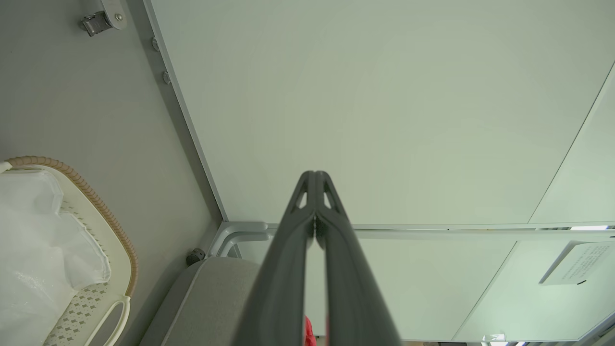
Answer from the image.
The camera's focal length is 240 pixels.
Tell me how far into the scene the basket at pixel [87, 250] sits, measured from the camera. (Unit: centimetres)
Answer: Roughly 39.3 centimetres
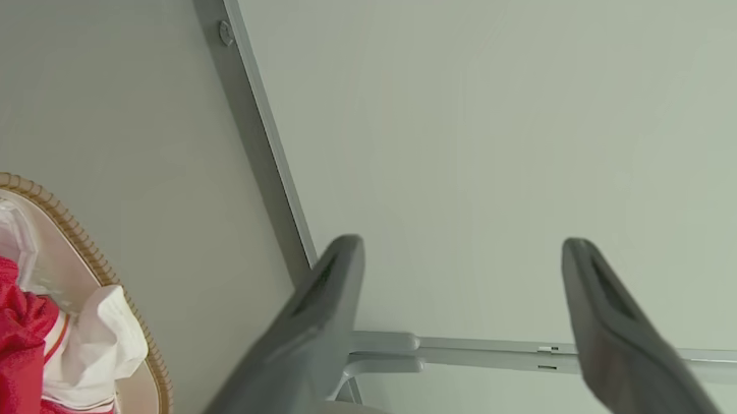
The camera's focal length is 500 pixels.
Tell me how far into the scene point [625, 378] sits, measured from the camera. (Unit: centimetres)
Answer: Roughly 6.8 centimetres
